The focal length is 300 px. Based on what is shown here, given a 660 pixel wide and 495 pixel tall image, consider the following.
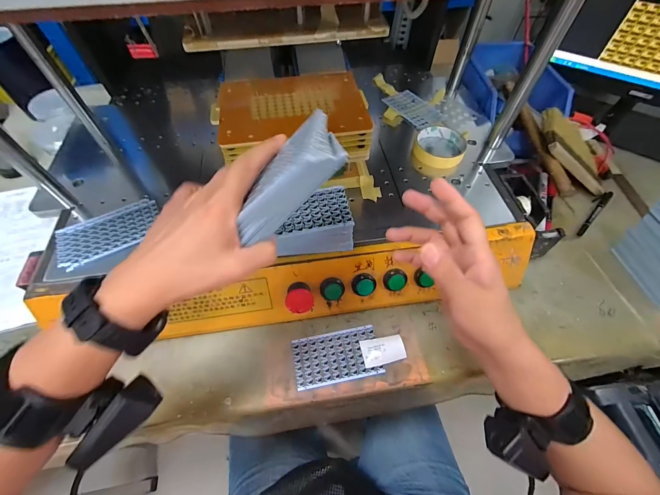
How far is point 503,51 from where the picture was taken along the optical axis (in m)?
0.650

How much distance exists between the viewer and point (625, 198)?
535mm

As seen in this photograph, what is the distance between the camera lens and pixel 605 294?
0.443m

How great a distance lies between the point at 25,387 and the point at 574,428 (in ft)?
1.383

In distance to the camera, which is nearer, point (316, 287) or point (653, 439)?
point (316, 287)

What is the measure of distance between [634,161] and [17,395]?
1017 millimetres

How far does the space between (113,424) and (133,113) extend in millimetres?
587

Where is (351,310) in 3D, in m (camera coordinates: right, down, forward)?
(0.029, 0.089, 0.413)

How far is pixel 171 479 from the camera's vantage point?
0.929m

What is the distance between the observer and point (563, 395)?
25.6 cm

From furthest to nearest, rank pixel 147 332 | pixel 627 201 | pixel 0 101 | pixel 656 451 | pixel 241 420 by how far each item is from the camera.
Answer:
1. pixel 0 101
2. pixel 627 201
3. pixel 656 451
4. pixel 241 420
5. pixel 147 332

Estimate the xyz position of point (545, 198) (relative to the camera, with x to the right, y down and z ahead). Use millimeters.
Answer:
(386, -87, 530)

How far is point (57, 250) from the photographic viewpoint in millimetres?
380

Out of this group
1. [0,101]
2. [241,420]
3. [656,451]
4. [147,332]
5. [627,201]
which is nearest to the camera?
[147,332]

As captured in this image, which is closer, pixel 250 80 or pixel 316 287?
pixel 316 287

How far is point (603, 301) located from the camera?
1.430ft

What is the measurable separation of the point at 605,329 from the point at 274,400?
1.500ft

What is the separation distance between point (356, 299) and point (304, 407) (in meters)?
0.152

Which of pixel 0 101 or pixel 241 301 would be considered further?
pixel 0 101

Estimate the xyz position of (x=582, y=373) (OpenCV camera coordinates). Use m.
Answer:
(0.346, 0.172, 0.402)

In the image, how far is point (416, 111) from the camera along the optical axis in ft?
1.812

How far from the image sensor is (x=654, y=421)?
45.8 cm

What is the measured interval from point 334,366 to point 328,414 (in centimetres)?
5.9
